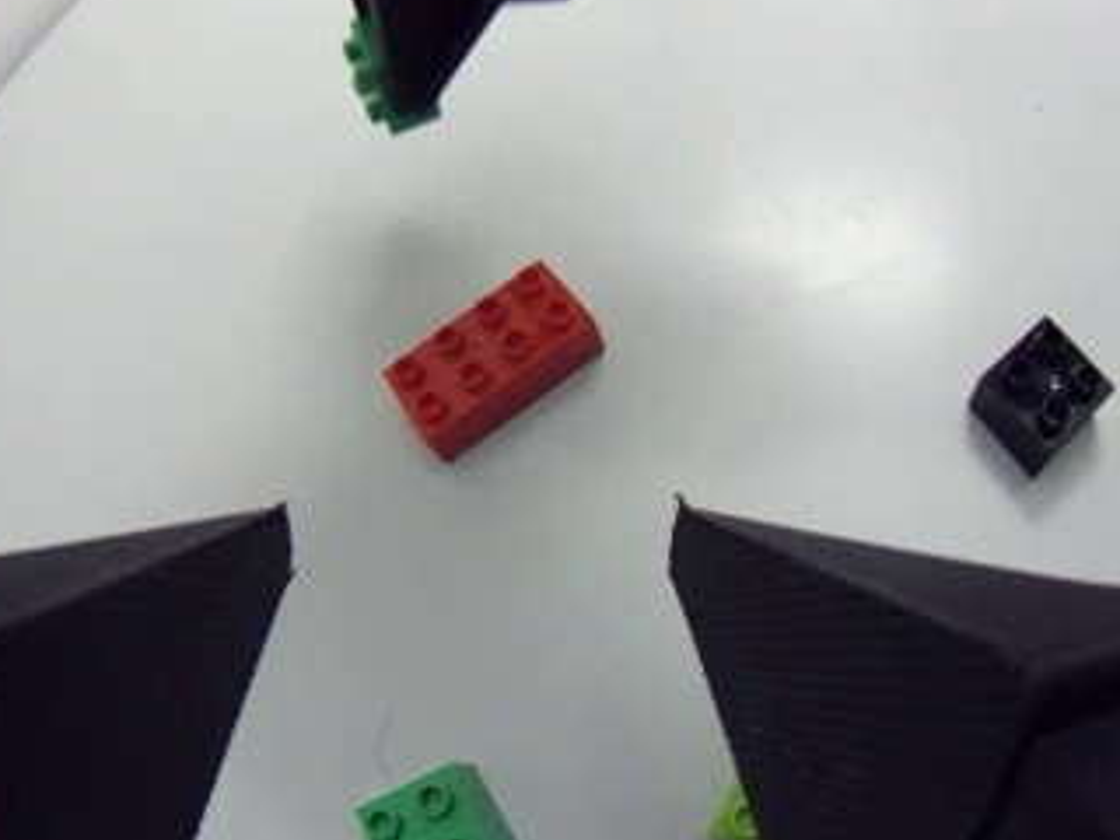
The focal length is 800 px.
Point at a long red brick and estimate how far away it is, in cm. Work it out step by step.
Position in the image: (495, 358)
Endpoints: (410, 419), (575, 301)
Size in the image = √((575 - 410)² + (419 - 301)²) = 203 px
Physical size ≈ 6.2 cm
Depth = focal length · physical size / size in the image = 800 · 6.2 / 203 = 24.4 cm
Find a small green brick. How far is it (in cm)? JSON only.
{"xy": [439, 834], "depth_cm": 17.3}
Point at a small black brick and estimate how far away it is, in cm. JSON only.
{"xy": [1037, 393], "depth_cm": 17.8}
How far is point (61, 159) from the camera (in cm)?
45.1
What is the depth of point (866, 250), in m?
0.239
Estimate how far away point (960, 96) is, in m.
0.256
